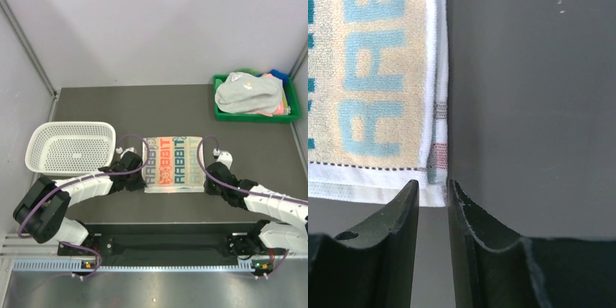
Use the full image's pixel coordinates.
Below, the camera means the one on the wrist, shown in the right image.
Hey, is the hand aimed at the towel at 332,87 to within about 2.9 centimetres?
No.
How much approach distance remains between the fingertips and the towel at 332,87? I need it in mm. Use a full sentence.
The towel at 332,87 lies ahead of the gripper tips, along the gripper axis, by 59 millimetres.
